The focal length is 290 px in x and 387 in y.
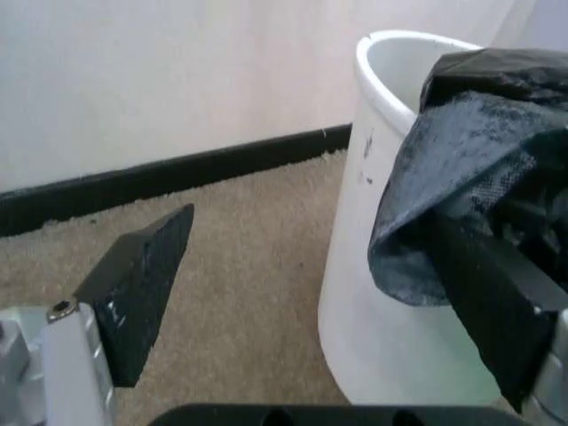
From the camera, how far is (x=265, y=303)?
418 millimetres

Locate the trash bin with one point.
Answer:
(373,294)

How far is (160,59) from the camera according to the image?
1.353ft

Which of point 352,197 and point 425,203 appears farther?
point 352,197

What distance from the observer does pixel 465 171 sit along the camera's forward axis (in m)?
0.109

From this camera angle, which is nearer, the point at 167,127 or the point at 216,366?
the point at 216,366

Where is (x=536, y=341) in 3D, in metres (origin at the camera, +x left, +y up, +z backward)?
(-0.065, -0.024, -0.073)

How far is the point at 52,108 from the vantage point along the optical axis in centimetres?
37.4

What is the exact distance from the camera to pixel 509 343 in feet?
0.265

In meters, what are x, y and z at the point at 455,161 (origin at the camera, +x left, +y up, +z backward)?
(-0.068, 0.016, -0.113)

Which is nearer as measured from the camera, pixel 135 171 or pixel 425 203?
pixel 425 203

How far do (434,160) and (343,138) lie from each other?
1.926ft

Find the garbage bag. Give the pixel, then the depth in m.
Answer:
[461, 160], 0.112 m

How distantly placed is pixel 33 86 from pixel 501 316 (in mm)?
486

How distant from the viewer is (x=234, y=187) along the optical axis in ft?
1.827

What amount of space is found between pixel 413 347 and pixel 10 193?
0.527 meters

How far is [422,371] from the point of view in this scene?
0.255m

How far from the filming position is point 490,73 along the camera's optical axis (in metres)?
0.130

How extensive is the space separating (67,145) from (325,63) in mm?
453
